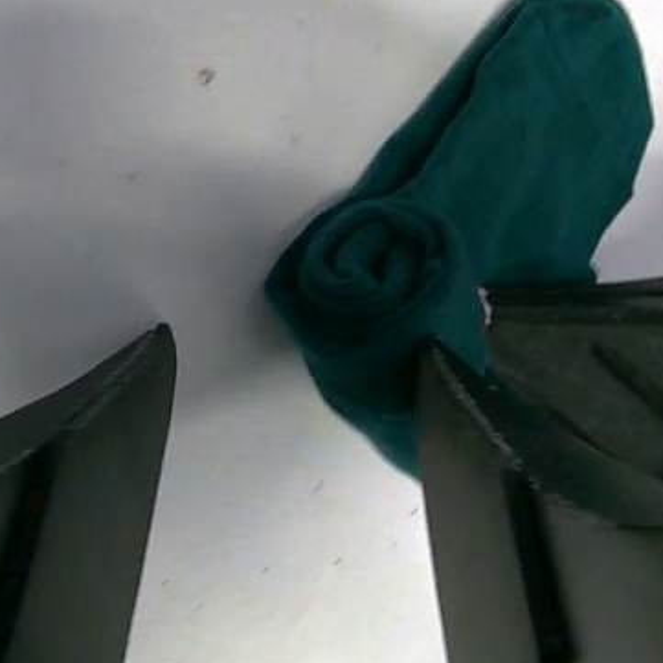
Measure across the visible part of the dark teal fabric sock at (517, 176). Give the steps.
Physical size ~ 12.1 cm
Endpoints: (322, 393), (637, 44)
Size in pixels = sqrt((637 - 322)**2 + (393 - 44)**2) = 470 px
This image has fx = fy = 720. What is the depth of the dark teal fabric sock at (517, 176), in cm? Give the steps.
Depth = focal length * physical size / size in pixels = 720 * 12.1 / 470 = 18.5 cm
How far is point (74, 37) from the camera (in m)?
0.117
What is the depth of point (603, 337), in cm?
17.9
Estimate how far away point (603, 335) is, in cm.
17.9
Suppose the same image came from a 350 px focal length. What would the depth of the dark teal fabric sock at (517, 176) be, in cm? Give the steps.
Depth = focal length * physical size / size in pixels = 350 * 12.1 / 470 = 9.0 cm
